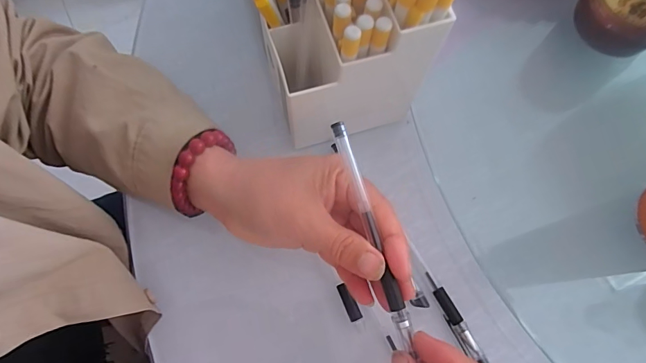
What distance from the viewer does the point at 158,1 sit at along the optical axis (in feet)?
1.305

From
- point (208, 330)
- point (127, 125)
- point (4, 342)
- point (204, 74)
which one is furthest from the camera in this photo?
point (208, 330)

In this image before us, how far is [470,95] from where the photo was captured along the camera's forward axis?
1.692ft

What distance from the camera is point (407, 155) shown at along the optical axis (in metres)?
0.356

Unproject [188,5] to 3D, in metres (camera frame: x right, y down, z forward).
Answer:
(-0.128, -0.167, 0.398)

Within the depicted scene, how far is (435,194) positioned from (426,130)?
223mm

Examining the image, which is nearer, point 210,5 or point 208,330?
point 210,5

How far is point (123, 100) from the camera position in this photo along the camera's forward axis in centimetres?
28.6

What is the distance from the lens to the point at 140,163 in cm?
28.3

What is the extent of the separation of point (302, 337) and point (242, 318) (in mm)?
102

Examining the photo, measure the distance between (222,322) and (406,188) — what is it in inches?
17.95

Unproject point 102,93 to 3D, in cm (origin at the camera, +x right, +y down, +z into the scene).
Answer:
(-15.0, -6.0, 28.4)

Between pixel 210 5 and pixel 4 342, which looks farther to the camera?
pixel 210 5

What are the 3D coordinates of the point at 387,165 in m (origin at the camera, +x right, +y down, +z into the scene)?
(0.054, -0.014, 0.353)

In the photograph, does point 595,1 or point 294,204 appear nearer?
point 294,204

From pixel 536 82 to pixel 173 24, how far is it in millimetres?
380

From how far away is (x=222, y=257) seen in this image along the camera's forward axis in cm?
69.7

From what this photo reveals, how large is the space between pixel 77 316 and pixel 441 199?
10.82 inches

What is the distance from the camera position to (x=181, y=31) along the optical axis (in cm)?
38.8

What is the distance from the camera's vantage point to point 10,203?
0.242 m

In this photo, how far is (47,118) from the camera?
0.969ft

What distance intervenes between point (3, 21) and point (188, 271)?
47.2cm

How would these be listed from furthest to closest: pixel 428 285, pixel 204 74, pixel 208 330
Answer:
1. pixel 208 330
2. pixel 204 74
3. pixel 428 285
